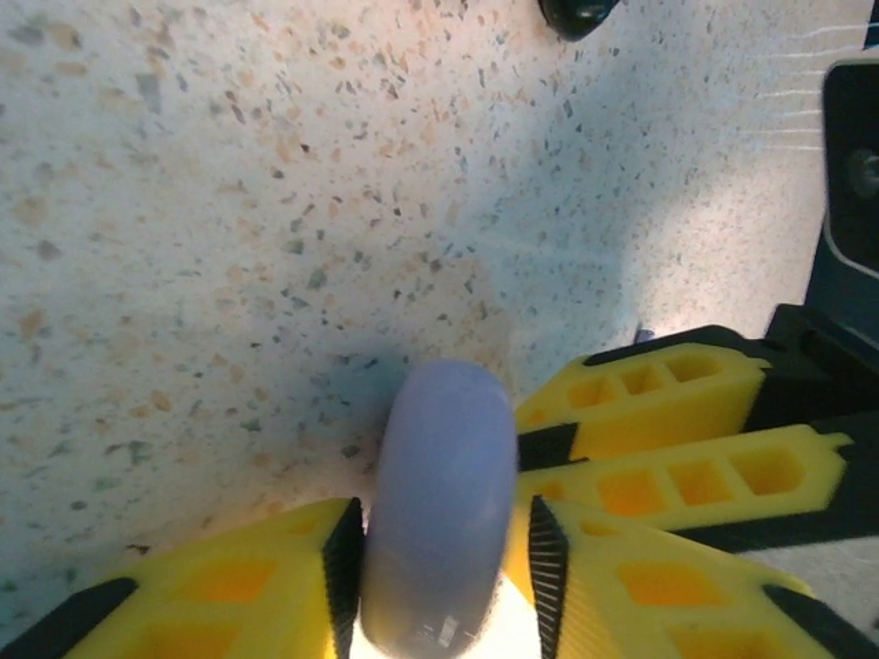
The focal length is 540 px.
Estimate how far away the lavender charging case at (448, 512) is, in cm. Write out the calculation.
Physical size ~ 1.9 cm
Opposite edges: (374, 500), (508, 522)
Size in pixels = sqrt((508 - 374)**2 + (522 - 500)**2) = 136 px
Distance = focal length * physical size / size in pixels = 540 * 1.9 / 136 = 7.5 cm
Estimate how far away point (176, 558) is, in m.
0.067
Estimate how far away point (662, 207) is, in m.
0.196
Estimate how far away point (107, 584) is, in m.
0.062
